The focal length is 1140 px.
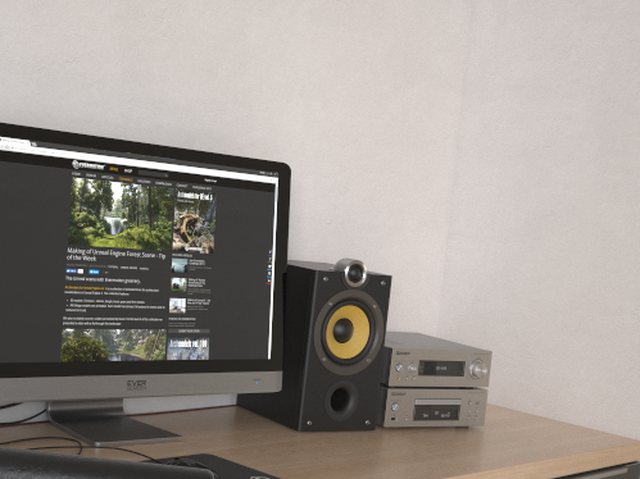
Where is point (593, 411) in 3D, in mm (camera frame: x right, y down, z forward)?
(648, 408, 2788)

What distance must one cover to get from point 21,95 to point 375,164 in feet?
3.44

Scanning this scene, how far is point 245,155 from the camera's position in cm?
245

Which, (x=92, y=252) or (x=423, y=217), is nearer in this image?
(x=92, y=252)

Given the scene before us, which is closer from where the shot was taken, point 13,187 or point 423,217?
point 13,187

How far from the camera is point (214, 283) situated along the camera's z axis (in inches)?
86.0

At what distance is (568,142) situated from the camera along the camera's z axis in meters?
2.85

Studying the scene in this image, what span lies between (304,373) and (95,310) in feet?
1.64

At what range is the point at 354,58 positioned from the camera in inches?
106

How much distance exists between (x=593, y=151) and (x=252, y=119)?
891mm

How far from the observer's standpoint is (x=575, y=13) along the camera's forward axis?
2855 mm

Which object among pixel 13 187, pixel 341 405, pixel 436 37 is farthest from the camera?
pixel 436 37

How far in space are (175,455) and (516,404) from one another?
1191mm

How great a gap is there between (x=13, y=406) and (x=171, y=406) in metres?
0.39

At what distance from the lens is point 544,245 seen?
2885 mm

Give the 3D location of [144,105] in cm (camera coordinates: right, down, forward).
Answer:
(-35, -26, 221)

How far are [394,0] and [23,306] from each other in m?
1.33

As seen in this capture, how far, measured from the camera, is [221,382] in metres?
2.20

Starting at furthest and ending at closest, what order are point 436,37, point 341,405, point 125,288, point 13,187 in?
point 436,37 > point 341,405 > point 125,288 > point 13,187

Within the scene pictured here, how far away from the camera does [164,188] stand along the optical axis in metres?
2.10

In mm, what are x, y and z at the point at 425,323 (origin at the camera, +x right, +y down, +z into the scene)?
(275, 219, 3035)

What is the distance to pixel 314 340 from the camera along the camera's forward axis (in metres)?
2.31

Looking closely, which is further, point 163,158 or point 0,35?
point 163,158
